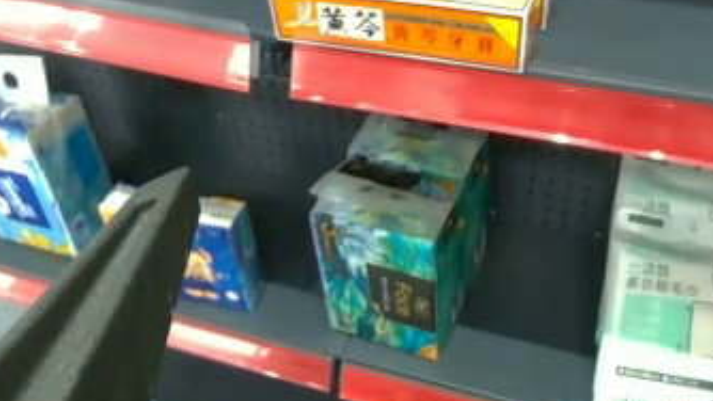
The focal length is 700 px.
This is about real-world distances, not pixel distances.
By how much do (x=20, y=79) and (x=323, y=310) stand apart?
41.0 centimetres

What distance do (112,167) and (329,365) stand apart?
51.6 centimetres

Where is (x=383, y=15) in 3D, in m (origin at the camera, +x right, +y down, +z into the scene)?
(0.019, -0.124, 0.478)

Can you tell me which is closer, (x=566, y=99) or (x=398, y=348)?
(x=566, y=99)

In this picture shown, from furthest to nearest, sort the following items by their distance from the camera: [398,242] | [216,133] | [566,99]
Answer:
[216,133] → [398,242] → [566,99]

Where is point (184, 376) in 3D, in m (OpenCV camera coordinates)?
(-0.277, 0.289, 1.159)

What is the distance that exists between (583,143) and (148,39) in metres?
0.331

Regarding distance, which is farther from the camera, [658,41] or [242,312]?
[242,312]

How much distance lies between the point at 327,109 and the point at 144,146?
31.9cm

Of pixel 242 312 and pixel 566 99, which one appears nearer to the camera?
pixel 566 99

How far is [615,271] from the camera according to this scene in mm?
715

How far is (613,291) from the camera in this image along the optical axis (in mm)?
708

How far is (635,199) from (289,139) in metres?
0.446

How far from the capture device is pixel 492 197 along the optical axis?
0.914 metres

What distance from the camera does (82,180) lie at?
0.872 metres

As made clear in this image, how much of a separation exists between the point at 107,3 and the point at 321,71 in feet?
0.589

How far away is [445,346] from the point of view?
77.0 cm

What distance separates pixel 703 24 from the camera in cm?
50.6

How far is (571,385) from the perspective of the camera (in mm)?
724

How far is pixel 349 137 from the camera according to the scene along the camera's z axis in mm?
901

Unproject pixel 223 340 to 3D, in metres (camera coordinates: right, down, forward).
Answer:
(-0.148, 0.159, 0.800)

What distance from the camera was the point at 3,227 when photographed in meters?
0.903

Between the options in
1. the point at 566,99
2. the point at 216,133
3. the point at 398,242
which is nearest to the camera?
the point at 566,99
